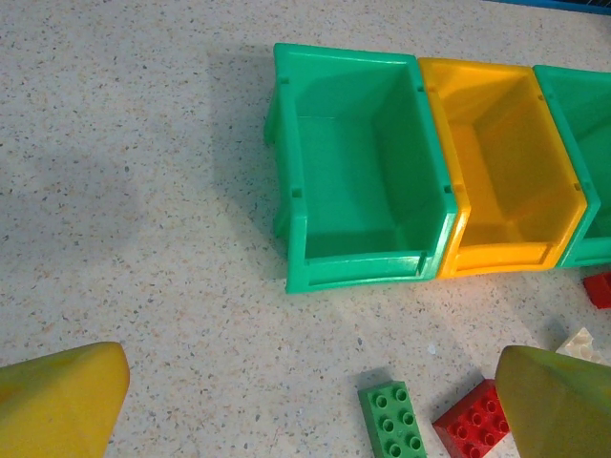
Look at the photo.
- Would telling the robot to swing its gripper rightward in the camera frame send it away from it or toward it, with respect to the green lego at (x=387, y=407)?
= toward it
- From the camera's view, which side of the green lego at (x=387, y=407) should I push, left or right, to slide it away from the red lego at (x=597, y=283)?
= right
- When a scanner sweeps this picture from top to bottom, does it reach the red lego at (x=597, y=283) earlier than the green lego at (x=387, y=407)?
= yes
